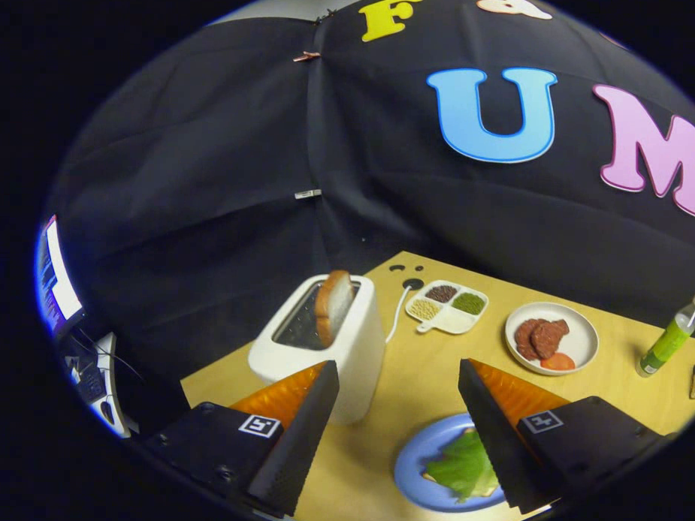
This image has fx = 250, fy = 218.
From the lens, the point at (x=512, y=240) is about 53.1 centimetres away.
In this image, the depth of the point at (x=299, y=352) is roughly 25.4 centimetres.
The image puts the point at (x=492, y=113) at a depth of 41.3 centimetres.
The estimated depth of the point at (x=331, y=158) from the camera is 84.6 centimetres.
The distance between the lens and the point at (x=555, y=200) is 40.0 centimetres.
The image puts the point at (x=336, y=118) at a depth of 76.7 centimetres.
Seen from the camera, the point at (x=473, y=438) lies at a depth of 20.8 centimetres.
